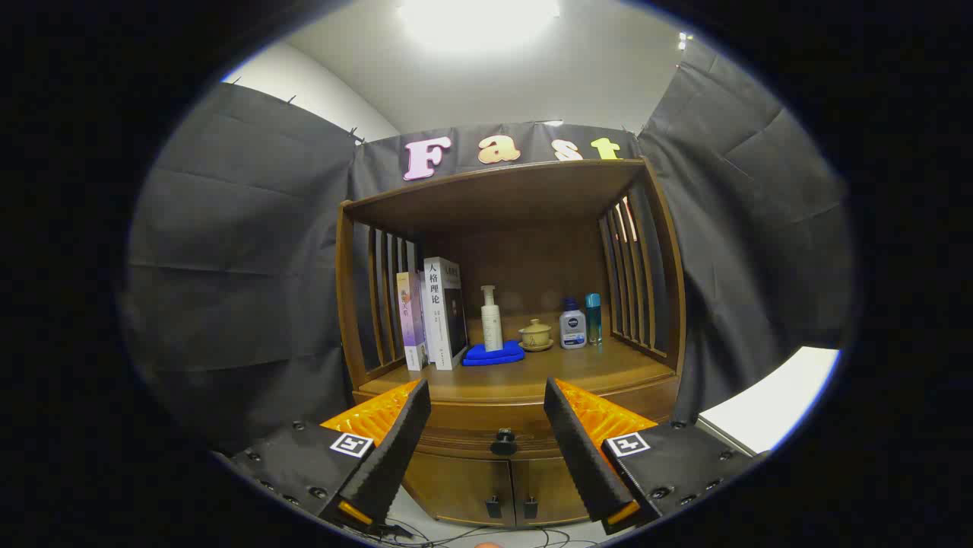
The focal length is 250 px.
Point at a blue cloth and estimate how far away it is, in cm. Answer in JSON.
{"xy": [508, 355], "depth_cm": 51.7}
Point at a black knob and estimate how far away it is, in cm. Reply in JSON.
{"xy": [505, 447], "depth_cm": 29.0}
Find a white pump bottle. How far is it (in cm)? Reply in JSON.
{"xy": [488, 310], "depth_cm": 58.4}
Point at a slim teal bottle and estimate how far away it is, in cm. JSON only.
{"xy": [593, 299], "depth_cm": 55.2}
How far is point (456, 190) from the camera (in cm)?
40.6
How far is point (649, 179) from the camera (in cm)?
31.4
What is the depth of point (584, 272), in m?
0.650
